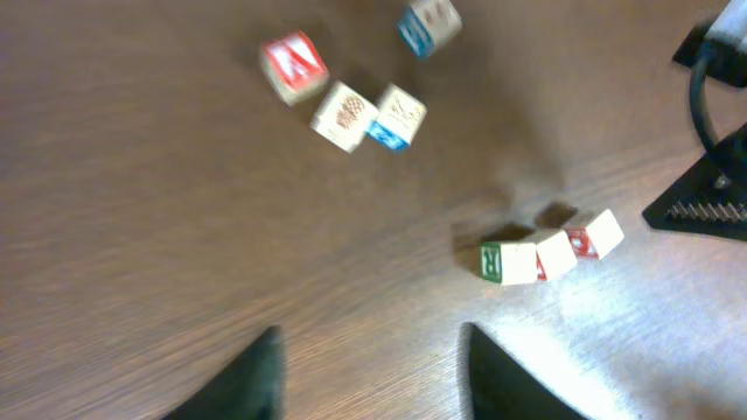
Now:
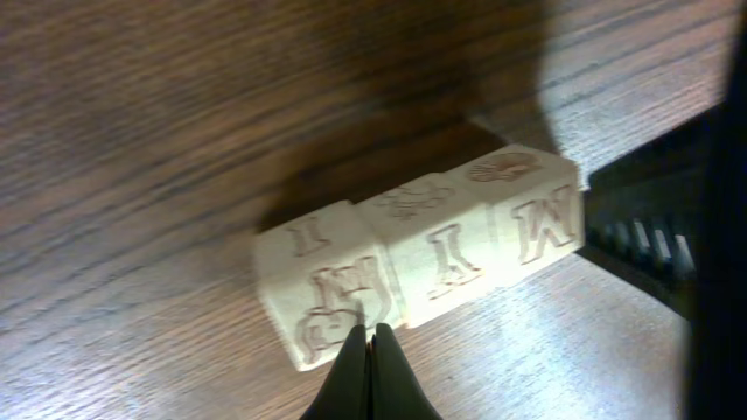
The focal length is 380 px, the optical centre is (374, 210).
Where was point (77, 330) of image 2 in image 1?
[402, 285]
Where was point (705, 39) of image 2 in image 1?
[620, 189]
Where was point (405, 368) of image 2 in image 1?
on the gripper
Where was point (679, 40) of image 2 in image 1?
[609, 189]
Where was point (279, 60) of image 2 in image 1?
[471, 194]
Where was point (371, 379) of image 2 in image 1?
on the gripper
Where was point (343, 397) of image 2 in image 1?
on the gripper
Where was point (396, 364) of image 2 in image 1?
on the gripper
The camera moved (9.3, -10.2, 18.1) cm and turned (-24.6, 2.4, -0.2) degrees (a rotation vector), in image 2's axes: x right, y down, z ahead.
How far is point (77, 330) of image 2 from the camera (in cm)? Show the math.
Match in image 1: (402, 285)
Lens distortion: small
Without the rotation = (402, 285) rotated by (24.6, -2.4, 0.2) degrees = (386, 119)
Shift in x = 386 - 77 = 309 px
Pixels from centre = 386 - 374 = 12 px
Depth = (focal length * move right - pixels from centre * move ahead) / shift = (380 * 9.3 - 12 * 18.1) / 309 = (3534 - 217.2) / 309 = 3316.8 / 309 = 10.7 cm
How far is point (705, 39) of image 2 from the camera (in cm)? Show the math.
Match in image 1: (620, 189)
Lens distortion: small
Without the rotation = (620, 189) rotated by (24.6, -2.4, 0.2) degrees = (627, 14)
Shift in x = 627 - 705 = -78 px
Pixels from centre = 627 - 374 = 253 px
Depth = (focal length * move right - pixels from centre * move ahead) / shift = (380 * 9.3 - 253 * 18.1) / (-78) = (3534 - 4579.3) / (-78) = -1045.3 / (-78) = 13.4 cm
